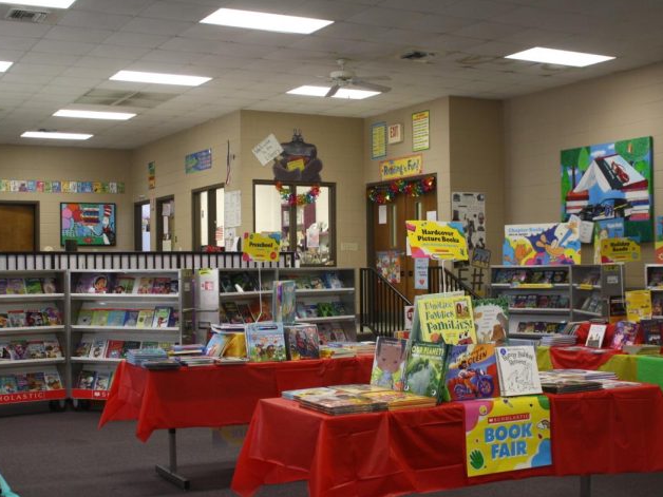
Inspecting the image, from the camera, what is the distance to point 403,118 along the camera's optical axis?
12858 millimetres

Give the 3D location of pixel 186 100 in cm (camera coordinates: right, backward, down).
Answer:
(-203, -1203, -207)

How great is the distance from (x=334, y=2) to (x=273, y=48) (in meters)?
1.59

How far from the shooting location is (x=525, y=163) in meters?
12.2

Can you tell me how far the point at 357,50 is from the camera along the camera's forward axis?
948 centimetres

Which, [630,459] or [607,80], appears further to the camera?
[607,80]

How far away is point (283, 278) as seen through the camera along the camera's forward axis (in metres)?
9.10

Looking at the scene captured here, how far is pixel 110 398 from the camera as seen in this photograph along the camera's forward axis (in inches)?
228

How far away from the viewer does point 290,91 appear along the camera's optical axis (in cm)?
1152

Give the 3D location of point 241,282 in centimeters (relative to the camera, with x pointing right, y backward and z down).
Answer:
(-92, -874, 34)

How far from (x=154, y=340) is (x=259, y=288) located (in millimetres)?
1197

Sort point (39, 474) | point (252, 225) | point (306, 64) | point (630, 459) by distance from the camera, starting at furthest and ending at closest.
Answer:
point (252, 225), point (306, 64), point (39, 474), point (630, 459)

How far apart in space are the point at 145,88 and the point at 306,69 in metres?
2.35

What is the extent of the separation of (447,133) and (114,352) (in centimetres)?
575

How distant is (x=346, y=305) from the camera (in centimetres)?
943

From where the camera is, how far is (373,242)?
13.8 m

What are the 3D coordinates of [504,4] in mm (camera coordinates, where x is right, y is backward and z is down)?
(1565, -8000, -2219)

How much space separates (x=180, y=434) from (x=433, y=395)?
12.5 feet

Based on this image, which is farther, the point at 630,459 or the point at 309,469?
the point at 630,459

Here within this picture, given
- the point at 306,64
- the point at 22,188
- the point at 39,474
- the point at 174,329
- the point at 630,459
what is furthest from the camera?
the point at 22,188

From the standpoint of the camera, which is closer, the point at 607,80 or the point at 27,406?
the point at 27,406

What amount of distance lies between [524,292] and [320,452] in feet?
26.7

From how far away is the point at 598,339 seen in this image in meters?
6.37
